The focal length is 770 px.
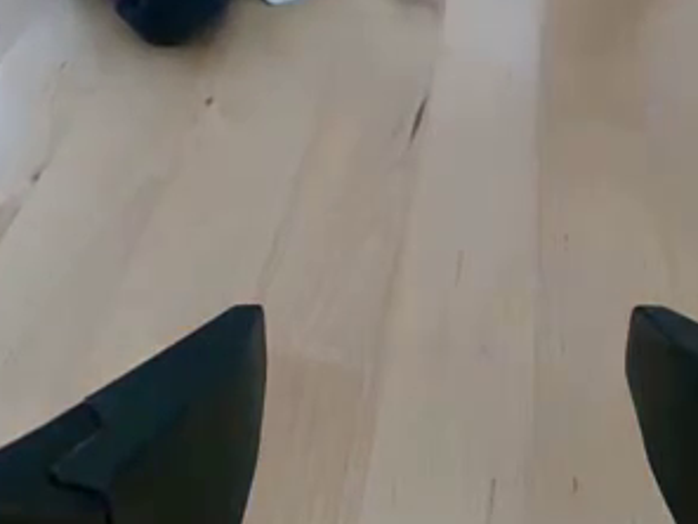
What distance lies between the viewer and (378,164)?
12.15 inches

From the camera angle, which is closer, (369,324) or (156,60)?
(369,324)

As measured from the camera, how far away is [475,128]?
0.323 meters

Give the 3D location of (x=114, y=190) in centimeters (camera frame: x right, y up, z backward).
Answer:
(-9.0, 2.8, -29.7)

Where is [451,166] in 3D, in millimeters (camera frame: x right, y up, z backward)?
(42, 39, -309)

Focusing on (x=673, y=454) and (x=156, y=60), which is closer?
(x=673, y=454)

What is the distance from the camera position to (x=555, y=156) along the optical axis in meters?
0.314

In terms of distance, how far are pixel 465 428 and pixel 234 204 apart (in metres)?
0.122

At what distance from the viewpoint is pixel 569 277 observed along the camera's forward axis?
0.899 feet

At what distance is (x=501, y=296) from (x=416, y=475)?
73 mm

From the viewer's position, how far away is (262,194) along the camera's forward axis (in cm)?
29.7

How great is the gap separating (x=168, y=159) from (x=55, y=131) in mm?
52

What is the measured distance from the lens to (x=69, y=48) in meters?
0.354

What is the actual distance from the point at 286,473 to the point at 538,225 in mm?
133

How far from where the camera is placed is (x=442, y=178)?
0.304 meters

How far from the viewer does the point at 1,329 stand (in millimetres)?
257

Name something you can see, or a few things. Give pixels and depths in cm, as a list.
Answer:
- table (571, 201): 29.8 cm

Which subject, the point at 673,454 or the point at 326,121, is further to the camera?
the point at 326,121
